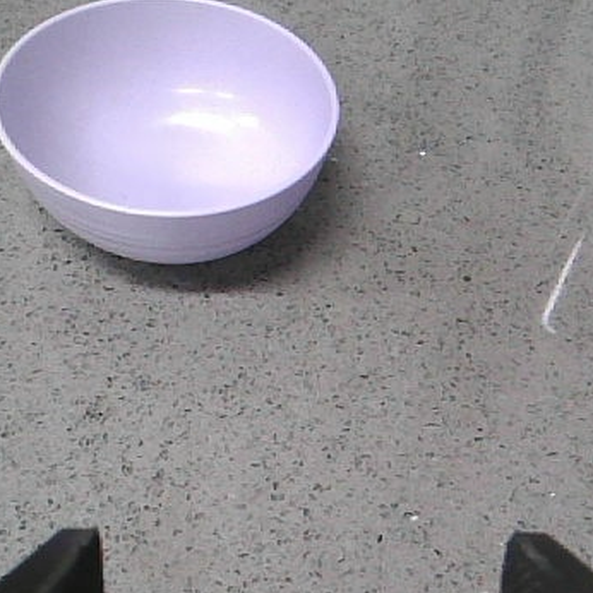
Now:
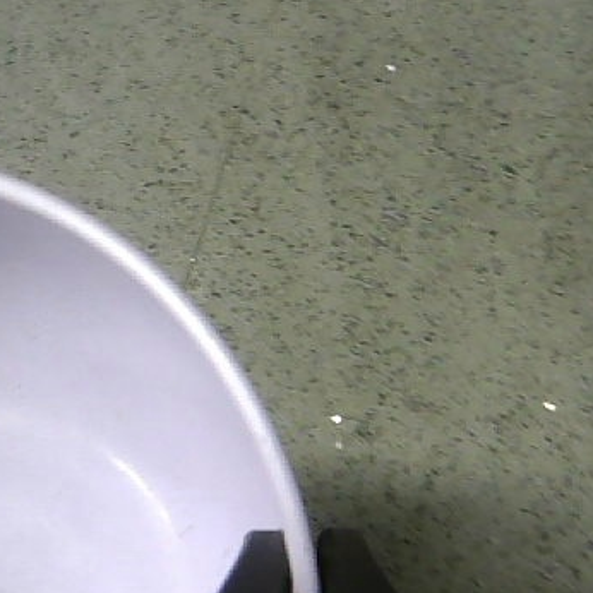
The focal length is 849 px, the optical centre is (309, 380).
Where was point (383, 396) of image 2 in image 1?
[112, 381]
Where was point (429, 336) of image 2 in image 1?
[152, 324]
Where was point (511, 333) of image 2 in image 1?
[228, 316]
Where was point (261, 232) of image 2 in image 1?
out of view
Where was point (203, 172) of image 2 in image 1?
out of view
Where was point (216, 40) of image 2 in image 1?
out of view
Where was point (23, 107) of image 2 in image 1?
out of view
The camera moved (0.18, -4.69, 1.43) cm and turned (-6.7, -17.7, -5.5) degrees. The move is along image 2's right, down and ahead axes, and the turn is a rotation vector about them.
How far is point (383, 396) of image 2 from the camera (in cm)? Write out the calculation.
Match in image 1: (112, 381)
Lens distortion: small
Corrected for the turn = (112, 381) rotated by (6.7, 17.7, 5.5) degrees = (383, 276)
Disparity in y = 276 - 396 = -120 px
Pixels from centre = 276 - 380 = -104 px
Depth = (focal length * move down - pixels from centre * move ahead) / disparity = (849 * (-4.69) - (-104) * 1.43) / (-120) = (-3981.81 - (-148.72)) / (-120) = -3833.09 / (-120) = 31.9 cm
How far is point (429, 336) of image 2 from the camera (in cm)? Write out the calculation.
Match in image 1: (152, 324)
Lens distortion: small
Corrected for the turn = (152, 324) rotated by (6.7, 17.7, 5.5) degrees = (427, 221)
Disparity in y = 221 - 336 = -115 px
Pixels from centre = 221 - 380 = -159 px
Depth = (focal length * move down - pixels from centre * move ahead) / disparity = (849 * (-4.69) - (-159) * 1.43) / (-115) = (-3981.81 - (-227.37)) / (-115) = -3754.44 / (-115) = 32.6 cm
